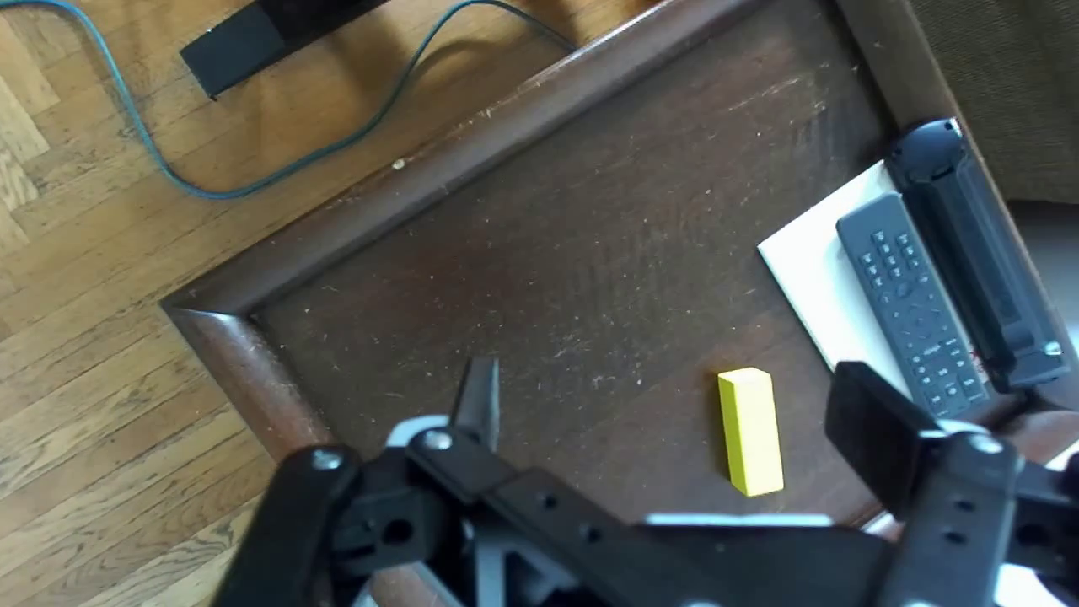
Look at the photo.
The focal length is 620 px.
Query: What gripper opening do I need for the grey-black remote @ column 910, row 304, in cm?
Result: I'd say 4.9 cm.
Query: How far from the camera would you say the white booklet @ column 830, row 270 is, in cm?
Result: About 44.2 cm.
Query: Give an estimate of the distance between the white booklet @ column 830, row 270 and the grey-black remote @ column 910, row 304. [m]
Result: My estimate is 0.056 m.
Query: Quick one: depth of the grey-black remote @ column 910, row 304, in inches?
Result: Approximately 16.8 in.
